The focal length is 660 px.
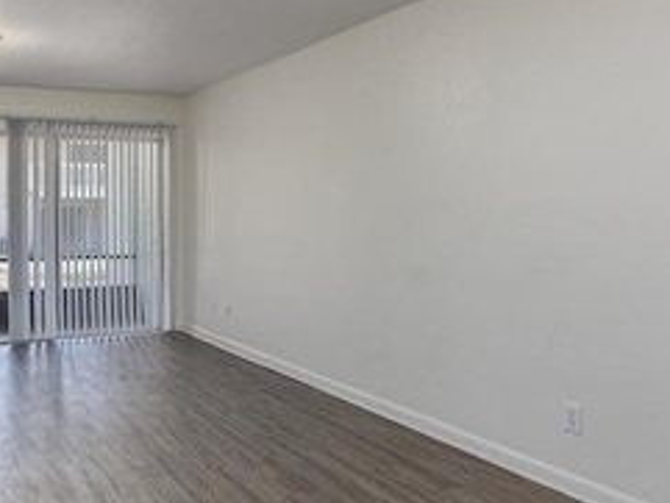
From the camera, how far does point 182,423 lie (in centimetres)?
392

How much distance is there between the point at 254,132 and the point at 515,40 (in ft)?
8.56

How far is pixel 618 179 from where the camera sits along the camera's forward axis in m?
3.12

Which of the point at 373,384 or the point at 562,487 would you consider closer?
the point at 562,487

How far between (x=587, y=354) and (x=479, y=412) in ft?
2.36

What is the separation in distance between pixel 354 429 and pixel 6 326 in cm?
416

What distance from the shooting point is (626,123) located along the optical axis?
3.08 metres

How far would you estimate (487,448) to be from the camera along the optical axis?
372 centimetres

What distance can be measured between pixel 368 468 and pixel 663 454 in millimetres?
1217

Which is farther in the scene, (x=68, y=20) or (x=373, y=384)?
(x=373, y=384)

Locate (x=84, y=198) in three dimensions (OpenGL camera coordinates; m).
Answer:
(-2.47, 0.51, -6.02)

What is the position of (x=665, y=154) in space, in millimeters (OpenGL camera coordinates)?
(1213, 400, -2973)

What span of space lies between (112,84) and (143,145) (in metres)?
0.78

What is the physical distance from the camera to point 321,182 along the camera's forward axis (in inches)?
190

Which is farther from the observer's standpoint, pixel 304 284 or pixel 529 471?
pixel 304 284

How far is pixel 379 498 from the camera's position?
3154 mm

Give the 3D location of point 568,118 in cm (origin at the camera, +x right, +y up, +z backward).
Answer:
(97, 61, -328)

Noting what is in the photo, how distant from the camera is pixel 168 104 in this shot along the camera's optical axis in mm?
6469

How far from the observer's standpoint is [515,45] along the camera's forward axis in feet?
11.3

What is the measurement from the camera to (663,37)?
295cm

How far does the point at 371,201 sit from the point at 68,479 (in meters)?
2.45
